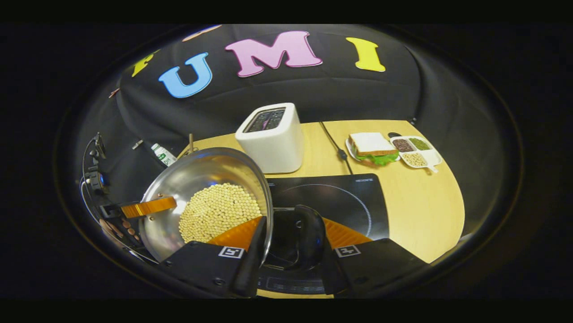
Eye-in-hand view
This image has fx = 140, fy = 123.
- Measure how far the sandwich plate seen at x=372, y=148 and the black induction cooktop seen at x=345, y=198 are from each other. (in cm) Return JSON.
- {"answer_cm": 16.0}
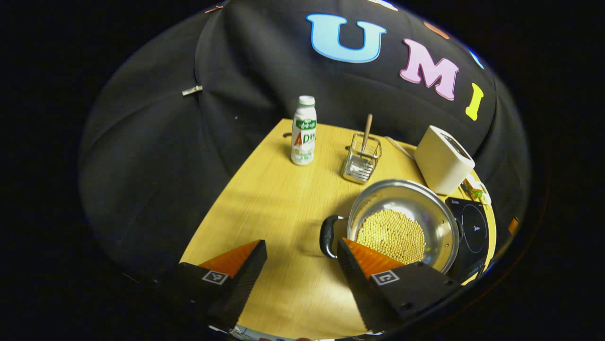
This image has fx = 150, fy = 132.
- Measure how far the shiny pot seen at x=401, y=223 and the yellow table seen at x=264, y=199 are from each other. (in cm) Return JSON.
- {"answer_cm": 31.7}
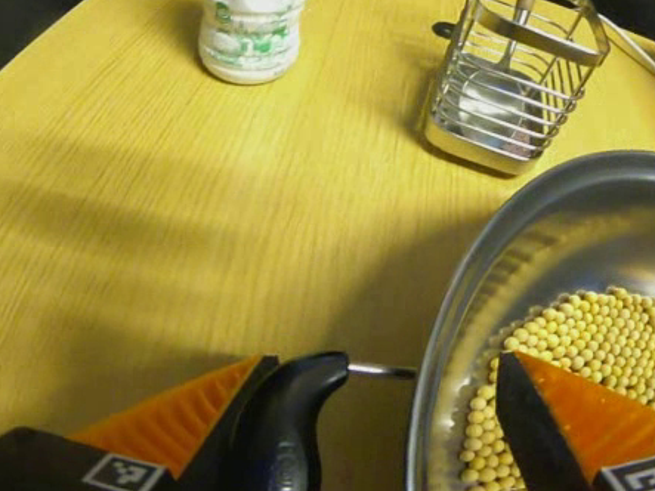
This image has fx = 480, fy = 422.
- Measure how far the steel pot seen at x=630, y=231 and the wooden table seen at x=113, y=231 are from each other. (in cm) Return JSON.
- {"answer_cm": 24.7}
